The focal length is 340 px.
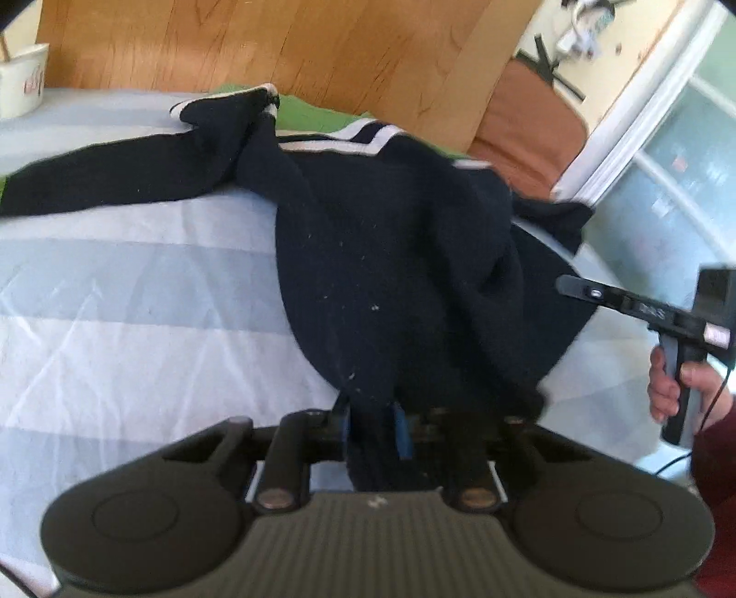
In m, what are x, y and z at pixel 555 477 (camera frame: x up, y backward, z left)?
(-0.035, -0.061, -0.039)

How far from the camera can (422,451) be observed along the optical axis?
3.58 inches

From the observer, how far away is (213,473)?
6.3 cm

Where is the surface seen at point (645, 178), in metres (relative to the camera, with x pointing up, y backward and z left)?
(0.305, -0.551, -0.610)

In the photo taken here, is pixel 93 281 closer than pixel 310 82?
Yes

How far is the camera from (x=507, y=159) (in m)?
0.650

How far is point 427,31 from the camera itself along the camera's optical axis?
1.331 feet

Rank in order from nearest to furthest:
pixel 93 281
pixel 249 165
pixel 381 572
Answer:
pixel 381 572 → pixel 93 281 → pixel 249 165

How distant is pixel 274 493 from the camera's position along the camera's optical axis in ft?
0.199

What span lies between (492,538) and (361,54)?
58.0 centimetres

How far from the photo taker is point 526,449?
0.238 ft

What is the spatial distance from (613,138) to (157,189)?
880 millimetres

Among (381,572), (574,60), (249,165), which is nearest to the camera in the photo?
(381,572)

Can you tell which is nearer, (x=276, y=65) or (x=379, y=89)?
(x=276, y=65)

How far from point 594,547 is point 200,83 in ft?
1.934

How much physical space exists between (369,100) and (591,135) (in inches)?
22.08

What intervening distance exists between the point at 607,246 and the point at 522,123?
0.351 m

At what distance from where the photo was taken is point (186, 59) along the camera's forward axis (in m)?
0.335

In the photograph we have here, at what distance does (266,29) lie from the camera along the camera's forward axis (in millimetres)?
344

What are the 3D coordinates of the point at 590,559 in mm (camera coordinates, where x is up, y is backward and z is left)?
(-41, -37, -35)

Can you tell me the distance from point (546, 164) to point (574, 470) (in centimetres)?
82.9

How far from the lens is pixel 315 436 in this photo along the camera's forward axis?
90 mm

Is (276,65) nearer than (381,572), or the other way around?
(381,572)
